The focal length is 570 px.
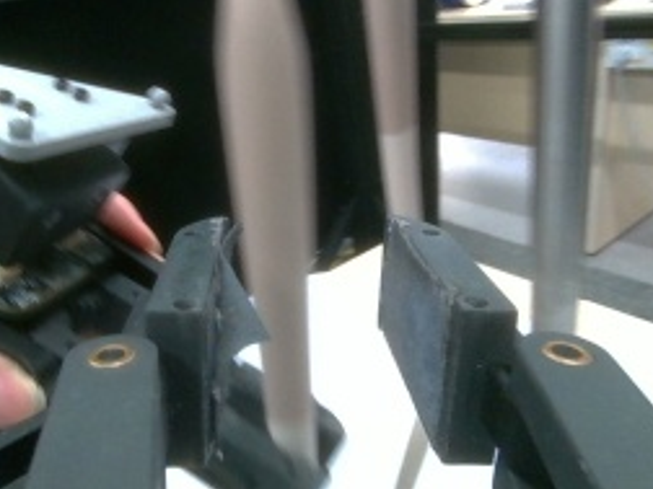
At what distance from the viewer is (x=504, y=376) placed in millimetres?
79

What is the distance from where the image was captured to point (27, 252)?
156 mm

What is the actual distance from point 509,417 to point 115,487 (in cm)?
5.1

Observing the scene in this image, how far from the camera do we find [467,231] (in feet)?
6.67

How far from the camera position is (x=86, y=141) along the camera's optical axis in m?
0.14

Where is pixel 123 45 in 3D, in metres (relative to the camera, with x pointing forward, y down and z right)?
(0.947, -0.353, -0.359)

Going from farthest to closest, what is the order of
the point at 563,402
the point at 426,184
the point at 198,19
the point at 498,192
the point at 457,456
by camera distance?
1. the point at 498,192
2. the point at 426,184
3. the point at 198,19
4. the point at 457,456
5. the point at 563,402

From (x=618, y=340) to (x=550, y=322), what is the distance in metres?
0.35

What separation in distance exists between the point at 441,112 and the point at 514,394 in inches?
75.33

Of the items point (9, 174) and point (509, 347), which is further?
point (9, 174)

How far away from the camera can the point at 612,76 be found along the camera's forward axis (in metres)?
1.56

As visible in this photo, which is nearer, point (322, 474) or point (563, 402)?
point (563, 402)

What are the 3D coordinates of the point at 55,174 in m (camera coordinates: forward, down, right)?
(0.147, -0.019, -0.075)

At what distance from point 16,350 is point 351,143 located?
3.752ft

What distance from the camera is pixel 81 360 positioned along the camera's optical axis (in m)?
0.07

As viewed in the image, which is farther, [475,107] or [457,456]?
[475,107]

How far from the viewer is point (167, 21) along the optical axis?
99.1cm

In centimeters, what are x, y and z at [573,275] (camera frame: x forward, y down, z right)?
(22.6, 1.1, 9.2)

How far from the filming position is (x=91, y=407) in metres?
0.06

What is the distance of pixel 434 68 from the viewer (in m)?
1.38

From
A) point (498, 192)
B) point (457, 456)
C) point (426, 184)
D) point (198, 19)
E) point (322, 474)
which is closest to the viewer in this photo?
point (457, 456)

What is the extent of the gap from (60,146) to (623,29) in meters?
1.44

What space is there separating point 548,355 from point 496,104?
1818 millimetres
